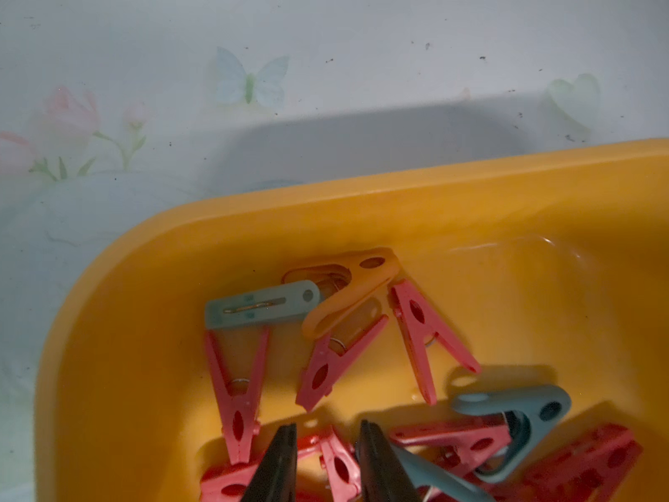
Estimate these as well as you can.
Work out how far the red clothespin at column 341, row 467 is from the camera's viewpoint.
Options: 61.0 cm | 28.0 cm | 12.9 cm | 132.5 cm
12.9 cm
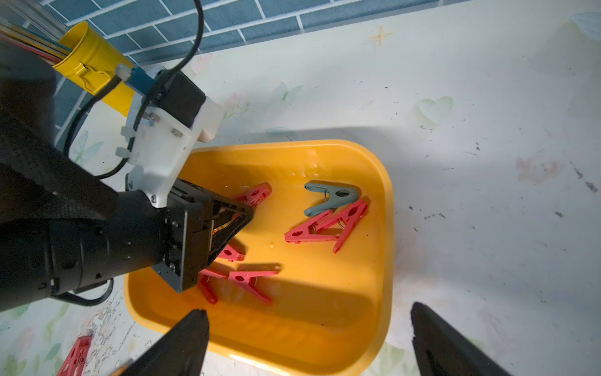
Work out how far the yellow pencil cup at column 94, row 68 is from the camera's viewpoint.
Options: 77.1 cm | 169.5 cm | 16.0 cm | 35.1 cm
35.1 cm
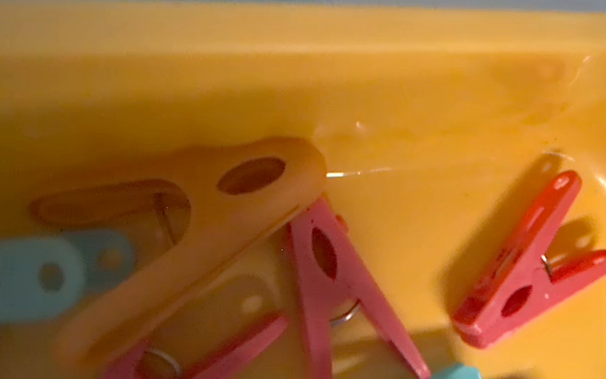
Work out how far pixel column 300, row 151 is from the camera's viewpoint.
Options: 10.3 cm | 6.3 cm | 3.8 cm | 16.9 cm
10.3 cm
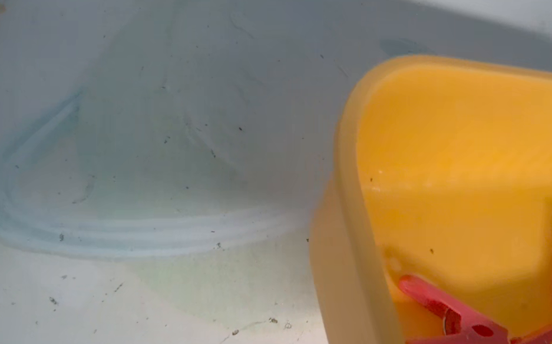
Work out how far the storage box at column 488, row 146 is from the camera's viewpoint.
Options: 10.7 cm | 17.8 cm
17.8 cm
